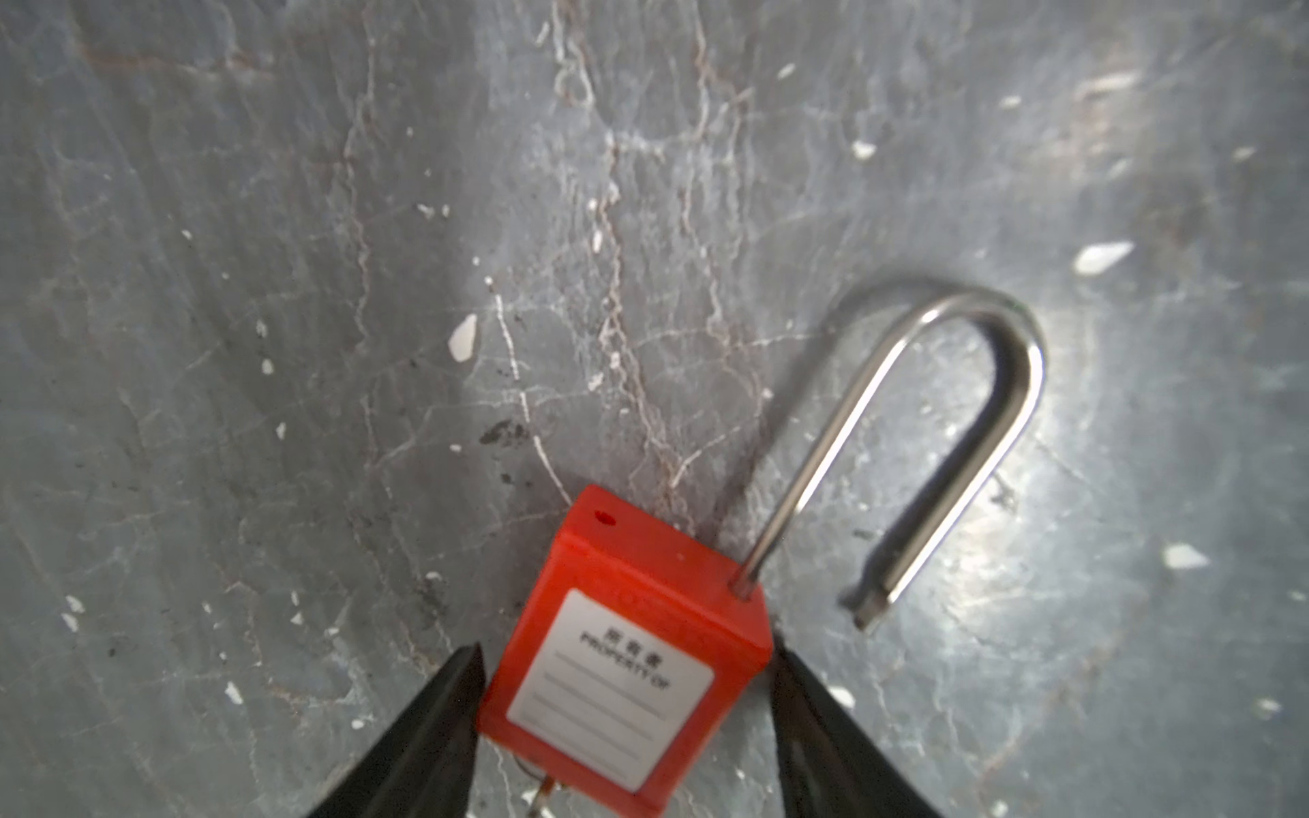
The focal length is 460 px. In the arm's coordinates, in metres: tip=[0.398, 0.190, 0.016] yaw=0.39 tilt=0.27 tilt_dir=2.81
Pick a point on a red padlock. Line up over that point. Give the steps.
Red padlock: at (638, 649)
Where the gripper would land: (620, 672)
Gap right in the image ~ 0.006 m
Gap up in the image ~ 0.017 m
Image right, in the arm's axes = (cos(yaw), sin(yaw)) = (cos(0.39), sin(0.39)) = (0.925, 0.380)
Image up, in the arm's axes = (-sin(yaw), cos(yaw)) = (-0.380, 0.925)
Move = gap right * image right + gap up * image up = 0.006 * (0.925, 0.380) + 0.017 * (-0.380, 0.925) = (-0.001, 0.018) m
New position = tip + move = (0.398, 0.190) + (-0.001, 0.018) = (0.397, 0.208) m
Distance to move = sqrt((-0.001)**2 + 0.018**2) = 0.018 m
Lined up before moving (within 0.02 m)? 0.018 < 0.02, so yes
